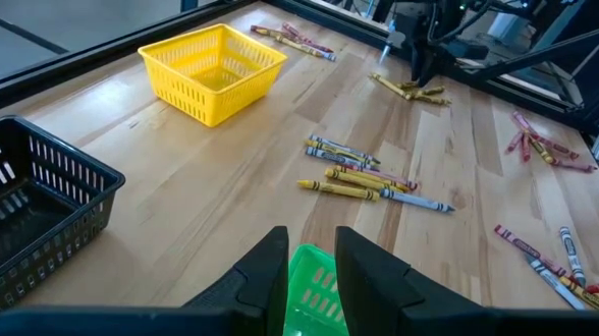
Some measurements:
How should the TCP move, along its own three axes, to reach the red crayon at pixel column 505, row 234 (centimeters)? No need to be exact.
Move the gripper 24 centimeters to the right, 12 centimeters down and 23 centimeters forward.
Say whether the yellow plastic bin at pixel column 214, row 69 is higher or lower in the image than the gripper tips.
The yellow plastic bin at pixel column 214, row 69 is higher in the image.
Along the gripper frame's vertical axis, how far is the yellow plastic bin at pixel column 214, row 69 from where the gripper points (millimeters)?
Move 51 millimeters up.
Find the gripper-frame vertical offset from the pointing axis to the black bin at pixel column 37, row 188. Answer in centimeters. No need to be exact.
In the tool frame, the vertical correction needed to align with the black bin at pixel column 37, row 188 is 4 centimeters down.
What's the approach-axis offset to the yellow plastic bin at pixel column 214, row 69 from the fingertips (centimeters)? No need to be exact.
40 centimeters forward.
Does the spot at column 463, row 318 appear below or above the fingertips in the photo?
The spot at column 463, row 318 appears below the fingertips in the photo.
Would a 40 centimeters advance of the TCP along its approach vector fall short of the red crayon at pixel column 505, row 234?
no
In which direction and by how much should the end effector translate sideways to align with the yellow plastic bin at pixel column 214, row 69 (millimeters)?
Roughly 112 millimeters to the left.
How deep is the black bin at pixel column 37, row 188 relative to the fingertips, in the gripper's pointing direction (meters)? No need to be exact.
The black bin at pixel column 37, row 188 is 0.15 meters ahead.
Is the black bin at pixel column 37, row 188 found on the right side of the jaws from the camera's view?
no
